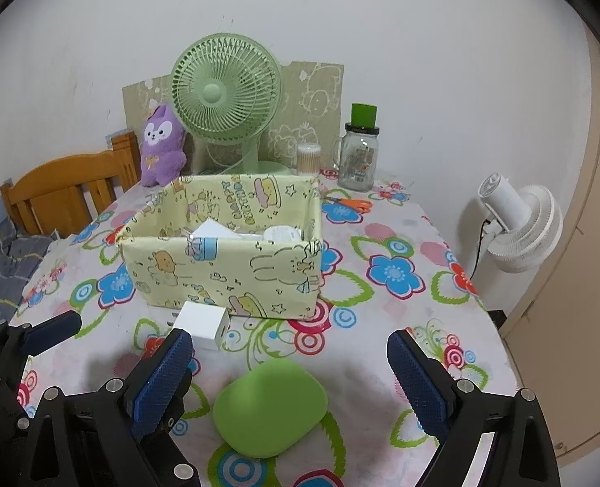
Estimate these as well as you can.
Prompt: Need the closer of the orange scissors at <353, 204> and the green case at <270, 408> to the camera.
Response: The green case

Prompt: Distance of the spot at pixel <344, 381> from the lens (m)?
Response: 0.20 m

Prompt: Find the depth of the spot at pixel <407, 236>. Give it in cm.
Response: 39 cm

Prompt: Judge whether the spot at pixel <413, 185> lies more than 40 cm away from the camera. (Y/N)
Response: Y

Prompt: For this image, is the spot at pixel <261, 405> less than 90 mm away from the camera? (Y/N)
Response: N

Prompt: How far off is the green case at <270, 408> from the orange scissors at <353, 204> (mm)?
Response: 388 mm

